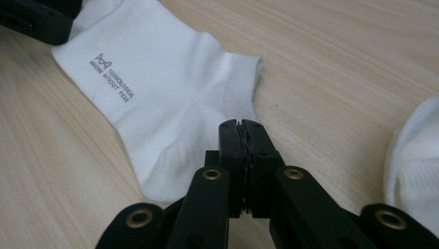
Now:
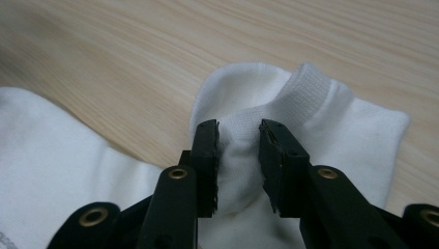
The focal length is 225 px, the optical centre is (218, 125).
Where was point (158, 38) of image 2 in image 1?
out of view
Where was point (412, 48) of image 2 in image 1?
out of view
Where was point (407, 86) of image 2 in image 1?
out of view
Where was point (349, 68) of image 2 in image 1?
[387, 18]
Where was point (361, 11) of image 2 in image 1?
out of view
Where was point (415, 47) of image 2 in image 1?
out of view
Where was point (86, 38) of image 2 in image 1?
out of view
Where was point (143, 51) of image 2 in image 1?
out of view
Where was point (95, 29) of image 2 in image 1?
out of view
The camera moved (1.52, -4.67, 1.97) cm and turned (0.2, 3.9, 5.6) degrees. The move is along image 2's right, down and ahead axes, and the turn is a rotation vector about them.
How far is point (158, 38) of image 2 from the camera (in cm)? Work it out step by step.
Same point in image 1: out of view, so can't triangulate
Estimated depth ≈ 16.1 cm
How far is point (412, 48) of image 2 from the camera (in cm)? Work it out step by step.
Same point in image 1: out of view, so can't triangulate
Estimated depth ≈ 14.0 cm
